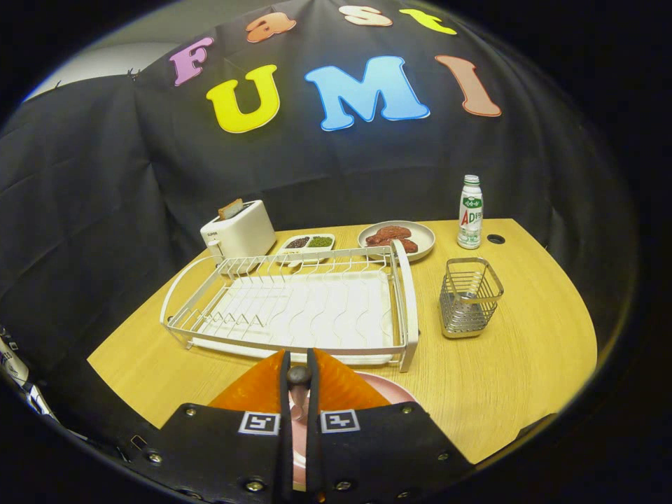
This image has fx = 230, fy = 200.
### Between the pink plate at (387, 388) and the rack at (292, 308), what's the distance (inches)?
9.5 in

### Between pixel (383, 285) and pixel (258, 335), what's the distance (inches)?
9.6 in

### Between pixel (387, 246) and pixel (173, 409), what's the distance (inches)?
19.4 in

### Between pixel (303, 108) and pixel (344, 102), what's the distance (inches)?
5.2 in

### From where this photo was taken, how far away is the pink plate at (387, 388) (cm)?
21.0 cm

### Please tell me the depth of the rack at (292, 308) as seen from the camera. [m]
0.398 m

